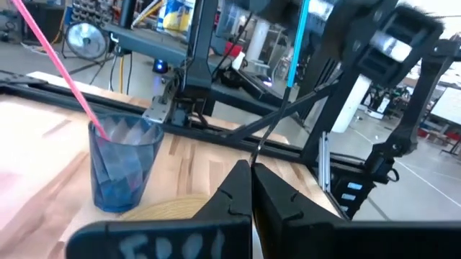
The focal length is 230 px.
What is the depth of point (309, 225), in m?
0.048
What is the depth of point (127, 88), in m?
1.143
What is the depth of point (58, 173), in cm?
34.2
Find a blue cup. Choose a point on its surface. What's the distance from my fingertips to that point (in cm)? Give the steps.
Where the fingertips would meet: at (254, 172), depth ≈ 11.0 cm
Blue cup: at (124, 155), depth ≈ 26.7 cm
Ahead = object depth − fingertip depth = 26.7 − 11.0 = 15.7 cm
Right of the fingertips ≈ -13.5 cm
Down from the fingertips ≈ 0.8 cm
Straight-line distance = √(ahead² + right² + down²) = √(15.7² + (-13.5)² + 0.8²) = 20.7 cm
